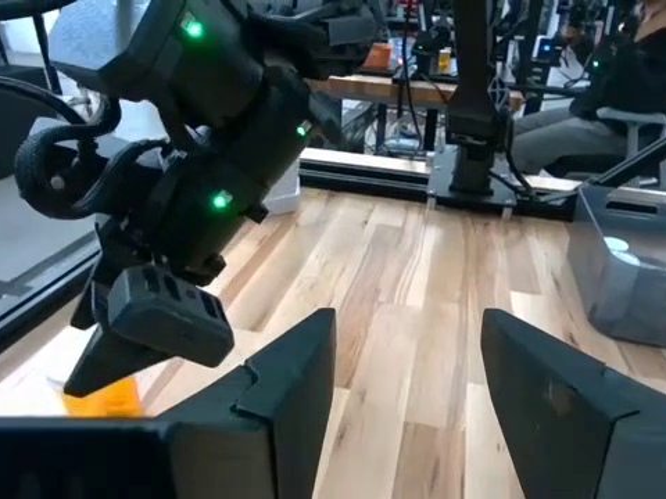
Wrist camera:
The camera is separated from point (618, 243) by 40.9 centimetres.
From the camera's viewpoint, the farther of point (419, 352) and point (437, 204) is point (437, 204).
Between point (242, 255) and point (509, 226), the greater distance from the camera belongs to point (509, 226).
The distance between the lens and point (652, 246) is 52.0 centimetres.
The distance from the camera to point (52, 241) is 230.2 centimetres.
